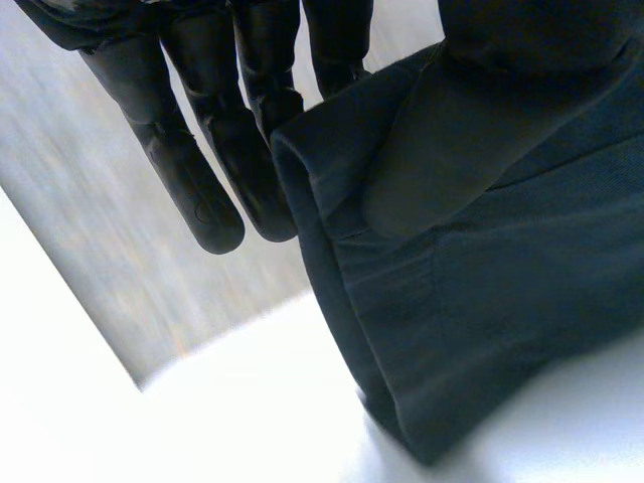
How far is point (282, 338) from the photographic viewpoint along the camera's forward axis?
1.738ft

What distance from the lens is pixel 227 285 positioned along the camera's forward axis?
25.00 inches

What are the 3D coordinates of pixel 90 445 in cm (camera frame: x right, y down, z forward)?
(-29.0, 25.0, 48.7)

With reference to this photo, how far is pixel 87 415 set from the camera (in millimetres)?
510

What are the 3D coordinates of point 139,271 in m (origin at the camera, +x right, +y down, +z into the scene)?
(-0.288, 0.041, 0.617)

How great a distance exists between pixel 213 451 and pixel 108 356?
0.34m

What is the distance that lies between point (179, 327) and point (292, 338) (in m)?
0.23

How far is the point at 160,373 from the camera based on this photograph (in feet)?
2.12

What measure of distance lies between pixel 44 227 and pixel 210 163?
0.27m

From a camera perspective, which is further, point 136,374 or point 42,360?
point 136,374

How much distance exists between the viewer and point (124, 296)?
62.2cm

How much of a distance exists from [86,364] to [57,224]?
21.4cm

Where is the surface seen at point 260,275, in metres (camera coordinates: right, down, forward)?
(-0.101, 0.049, 0.638)

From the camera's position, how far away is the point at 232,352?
1.899ft

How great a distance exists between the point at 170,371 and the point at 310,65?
1.747ft

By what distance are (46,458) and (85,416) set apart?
0.08 m

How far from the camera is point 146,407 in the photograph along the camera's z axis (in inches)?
21.62

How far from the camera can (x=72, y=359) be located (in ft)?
1.76

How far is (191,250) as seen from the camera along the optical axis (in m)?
0.62
